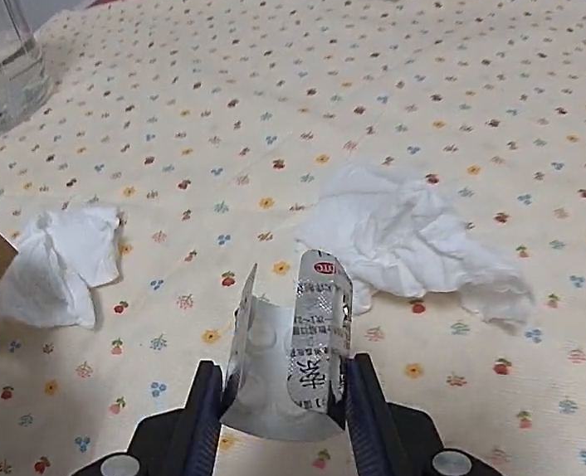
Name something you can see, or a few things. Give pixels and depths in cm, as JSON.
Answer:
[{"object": "wrapper", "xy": [293, 366], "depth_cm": 12.7}]

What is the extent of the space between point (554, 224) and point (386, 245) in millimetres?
103

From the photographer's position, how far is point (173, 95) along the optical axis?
38.1cm

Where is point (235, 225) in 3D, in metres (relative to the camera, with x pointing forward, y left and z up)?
(0.269, 0.030, 0.006)

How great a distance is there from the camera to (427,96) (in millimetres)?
336

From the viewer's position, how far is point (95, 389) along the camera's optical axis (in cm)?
20.8

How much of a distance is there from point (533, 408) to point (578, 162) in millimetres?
167

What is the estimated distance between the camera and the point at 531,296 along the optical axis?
0.180 meters

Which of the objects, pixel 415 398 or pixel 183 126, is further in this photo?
pixel 183 126

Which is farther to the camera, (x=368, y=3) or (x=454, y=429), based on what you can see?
(x=368, y=3)

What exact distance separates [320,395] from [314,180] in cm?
18.0

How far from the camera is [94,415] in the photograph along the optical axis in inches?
7.83

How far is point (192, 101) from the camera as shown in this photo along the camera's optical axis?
0.368 metres

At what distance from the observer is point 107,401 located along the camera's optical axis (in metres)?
0.203

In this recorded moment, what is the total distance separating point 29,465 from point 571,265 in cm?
26.6

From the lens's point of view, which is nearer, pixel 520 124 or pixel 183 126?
pixel 520 124

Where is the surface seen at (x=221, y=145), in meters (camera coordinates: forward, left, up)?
(0.324, 0.046, 0.060)

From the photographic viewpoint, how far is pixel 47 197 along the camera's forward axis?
312mm
